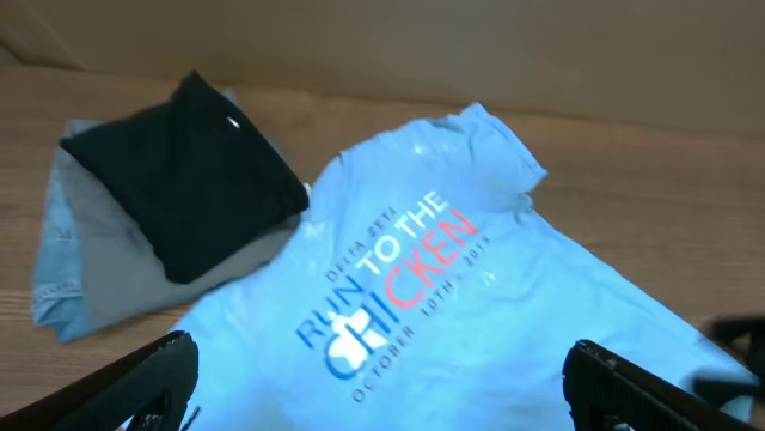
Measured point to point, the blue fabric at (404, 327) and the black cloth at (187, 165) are 346 mm apart.
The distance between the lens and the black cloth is 456 mm.
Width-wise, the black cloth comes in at 180 mm.
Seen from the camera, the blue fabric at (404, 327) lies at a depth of 536 mm.
